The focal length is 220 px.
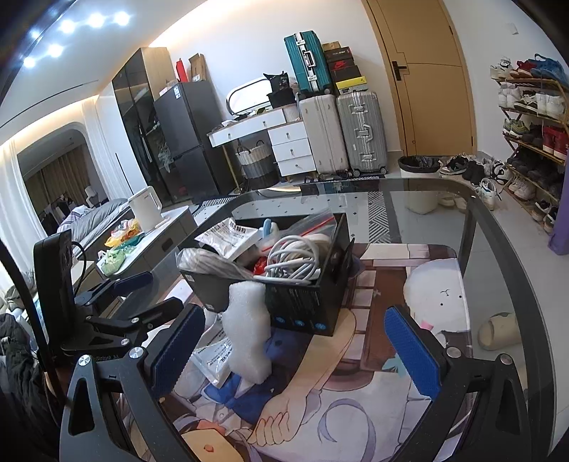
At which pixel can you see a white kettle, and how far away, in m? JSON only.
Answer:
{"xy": [144, 210], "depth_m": 0.980}

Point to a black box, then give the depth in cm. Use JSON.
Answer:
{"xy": [306, 306], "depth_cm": 18.5}

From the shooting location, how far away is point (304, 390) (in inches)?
6.47

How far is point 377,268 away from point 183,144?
251.8cm

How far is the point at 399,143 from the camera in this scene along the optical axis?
194.7 cm

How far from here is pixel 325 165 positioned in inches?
73.51

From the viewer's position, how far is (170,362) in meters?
0.066

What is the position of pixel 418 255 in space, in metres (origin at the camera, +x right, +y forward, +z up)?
(0.167, 0.263, -0.013)

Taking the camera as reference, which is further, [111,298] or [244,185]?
[244,185]

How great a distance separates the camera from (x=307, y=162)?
1.904m

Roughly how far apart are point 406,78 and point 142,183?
368.8cm

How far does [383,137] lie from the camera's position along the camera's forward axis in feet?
5.099

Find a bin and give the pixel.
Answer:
(419, 165)

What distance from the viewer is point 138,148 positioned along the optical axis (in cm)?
225.4

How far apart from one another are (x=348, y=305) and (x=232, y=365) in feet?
0.452

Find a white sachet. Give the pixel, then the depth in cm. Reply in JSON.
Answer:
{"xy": [228, 236], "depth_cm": 28.4}

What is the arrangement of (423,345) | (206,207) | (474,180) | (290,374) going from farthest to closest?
1. (206,207)
2. (474,180)
3. (290,374)
4. (423,345)

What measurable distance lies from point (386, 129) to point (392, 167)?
510mm

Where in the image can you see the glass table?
(498, 256)

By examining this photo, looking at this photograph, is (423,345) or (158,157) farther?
(158,157)

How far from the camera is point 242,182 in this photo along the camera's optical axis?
242.6cm

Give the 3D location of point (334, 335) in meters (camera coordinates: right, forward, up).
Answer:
(0.040, 0.206, -0.091)
